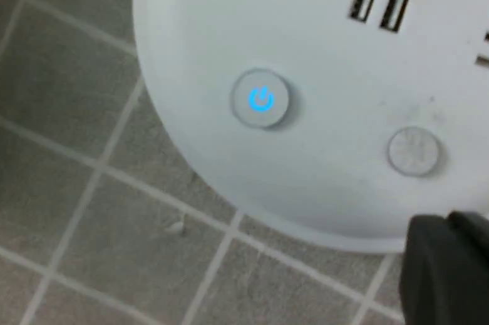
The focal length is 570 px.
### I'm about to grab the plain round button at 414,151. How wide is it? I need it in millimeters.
15 millimeters

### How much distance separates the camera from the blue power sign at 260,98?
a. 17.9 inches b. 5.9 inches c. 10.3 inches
b. 5.9 inches

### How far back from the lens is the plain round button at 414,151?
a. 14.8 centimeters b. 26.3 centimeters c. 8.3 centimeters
a. 14.8 centimeters

